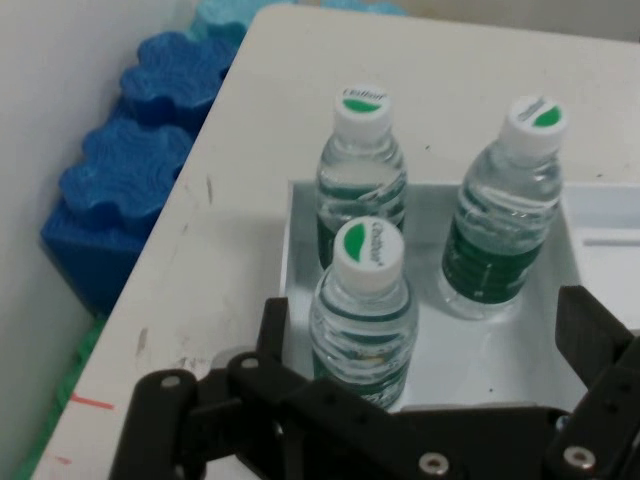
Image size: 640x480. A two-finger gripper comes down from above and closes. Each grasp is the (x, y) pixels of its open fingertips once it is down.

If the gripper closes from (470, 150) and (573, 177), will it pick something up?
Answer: Yes

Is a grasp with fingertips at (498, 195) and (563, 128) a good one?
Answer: Yes

